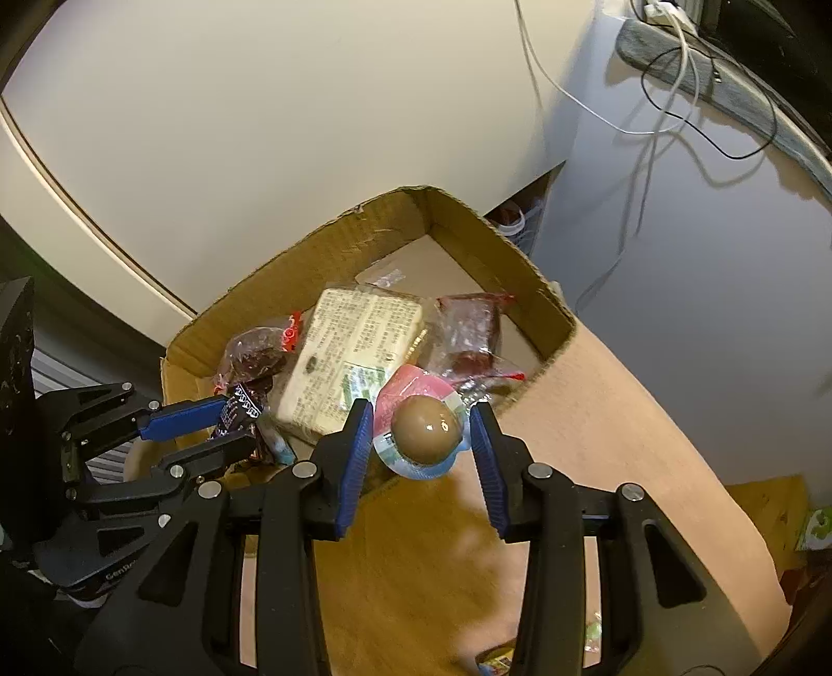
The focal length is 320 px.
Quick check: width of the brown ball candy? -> 2.7cm
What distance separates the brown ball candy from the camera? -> 11.1cm
